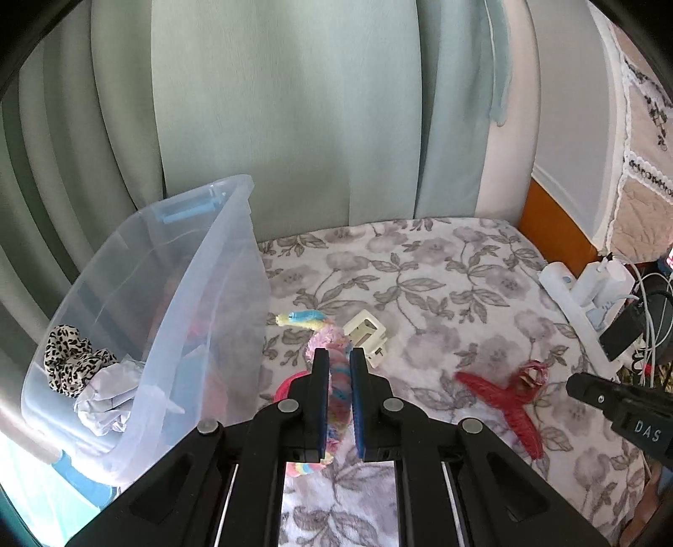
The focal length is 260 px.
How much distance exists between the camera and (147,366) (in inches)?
3.71

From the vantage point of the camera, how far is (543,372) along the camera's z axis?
0.20 meters

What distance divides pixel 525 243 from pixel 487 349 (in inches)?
9.65

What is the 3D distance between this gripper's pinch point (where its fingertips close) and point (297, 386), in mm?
35

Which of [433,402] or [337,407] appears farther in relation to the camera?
[433,402]

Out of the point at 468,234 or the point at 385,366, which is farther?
the point at 468,234

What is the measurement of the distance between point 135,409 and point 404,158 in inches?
14.98

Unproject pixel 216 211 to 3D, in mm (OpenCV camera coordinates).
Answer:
(-145, -95, 282)

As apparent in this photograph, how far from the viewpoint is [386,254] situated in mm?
377

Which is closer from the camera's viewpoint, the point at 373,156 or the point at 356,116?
the point at 356,116

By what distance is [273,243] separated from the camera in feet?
1.37

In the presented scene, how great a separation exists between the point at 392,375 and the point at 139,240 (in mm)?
362

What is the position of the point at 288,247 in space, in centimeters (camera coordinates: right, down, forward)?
(-7.9, -7.0, 42.0)

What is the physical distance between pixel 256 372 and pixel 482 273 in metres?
0.32

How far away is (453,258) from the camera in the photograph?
1.157ft

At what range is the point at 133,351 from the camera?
27.5 centimetres

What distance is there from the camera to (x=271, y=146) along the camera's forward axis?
29.2 centimetres

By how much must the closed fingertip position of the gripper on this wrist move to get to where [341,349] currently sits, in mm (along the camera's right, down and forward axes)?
(3, -4, 1)

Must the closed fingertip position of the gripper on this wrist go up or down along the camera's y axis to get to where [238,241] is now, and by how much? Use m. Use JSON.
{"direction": "up", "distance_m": 0.081}

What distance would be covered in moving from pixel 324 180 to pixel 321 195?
0.082 ft

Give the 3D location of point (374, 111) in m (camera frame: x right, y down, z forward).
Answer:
(0.047, -0.219, 0.262)

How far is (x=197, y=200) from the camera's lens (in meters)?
0.27

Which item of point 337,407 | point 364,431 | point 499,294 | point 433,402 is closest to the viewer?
point 364,431

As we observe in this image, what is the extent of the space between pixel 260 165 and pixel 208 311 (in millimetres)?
231

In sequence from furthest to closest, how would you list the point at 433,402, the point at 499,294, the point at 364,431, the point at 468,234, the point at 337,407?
the point at 468,234 → the point at 499,294 → the point at 433,402 → the point at 337,407 → the point at 364,431

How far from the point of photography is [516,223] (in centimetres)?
41.4

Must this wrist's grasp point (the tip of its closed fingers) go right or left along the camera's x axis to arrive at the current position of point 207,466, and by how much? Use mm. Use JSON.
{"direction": "left", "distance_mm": 35}
